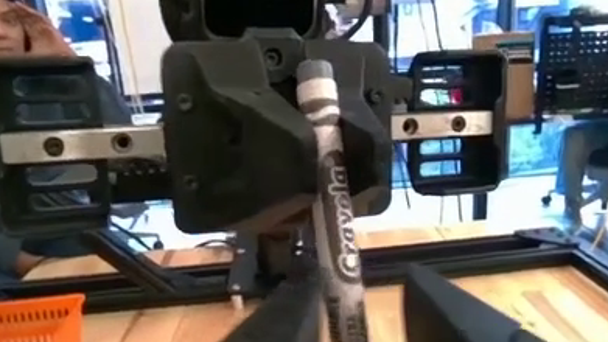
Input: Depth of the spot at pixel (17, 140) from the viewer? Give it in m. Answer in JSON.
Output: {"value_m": 0.156}
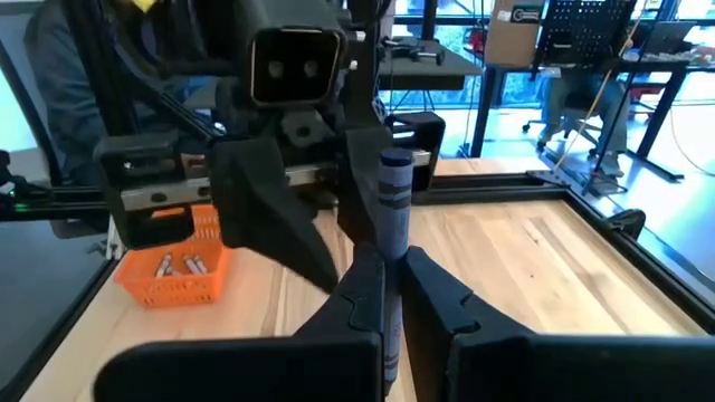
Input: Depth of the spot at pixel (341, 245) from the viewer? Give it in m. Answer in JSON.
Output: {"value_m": 0.544}
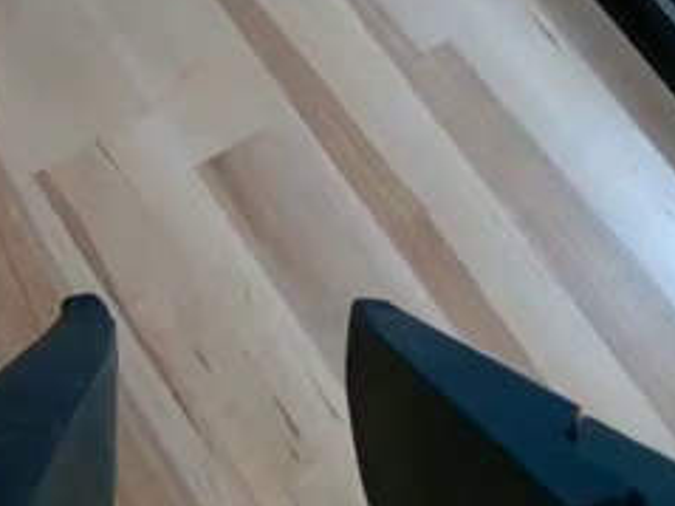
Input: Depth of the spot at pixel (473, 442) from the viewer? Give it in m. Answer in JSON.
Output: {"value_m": 0.077}
